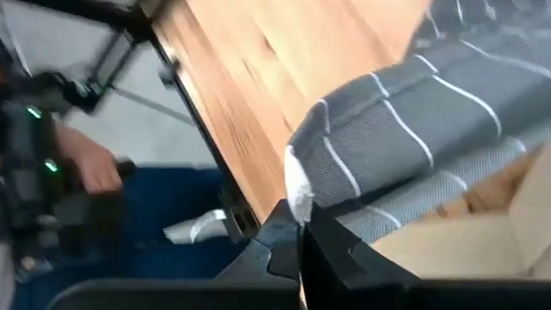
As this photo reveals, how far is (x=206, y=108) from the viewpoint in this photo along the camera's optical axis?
58.1 centimetres

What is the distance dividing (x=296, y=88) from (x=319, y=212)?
1.337ft

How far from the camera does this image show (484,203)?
1.211 ft

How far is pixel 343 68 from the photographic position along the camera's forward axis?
17.47 inches

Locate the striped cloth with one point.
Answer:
(398, 123)

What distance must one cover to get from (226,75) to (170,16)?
0.183 metres

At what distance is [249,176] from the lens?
0.541 meters

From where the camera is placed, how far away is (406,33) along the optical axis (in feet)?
1.311

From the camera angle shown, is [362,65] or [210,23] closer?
[362,65]

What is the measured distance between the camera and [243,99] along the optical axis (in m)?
0.536

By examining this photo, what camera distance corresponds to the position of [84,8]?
52.3cm

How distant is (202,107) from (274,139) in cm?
16.3

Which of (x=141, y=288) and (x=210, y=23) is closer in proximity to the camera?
(x=141, y=288)

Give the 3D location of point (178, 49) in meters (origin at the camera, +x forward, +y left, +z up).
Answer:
(0.607, 0.185, 0.199)

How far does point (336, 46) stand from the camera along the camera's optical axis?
0.447m

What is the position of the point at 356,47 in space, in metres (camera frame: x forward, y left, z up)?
(0.432, -0.108, 0.142)

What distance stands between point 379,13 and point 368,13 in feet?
0.046

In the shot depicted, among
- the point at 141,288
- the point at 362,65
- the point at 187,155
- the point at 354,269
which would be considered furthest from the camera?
the point at 187,155
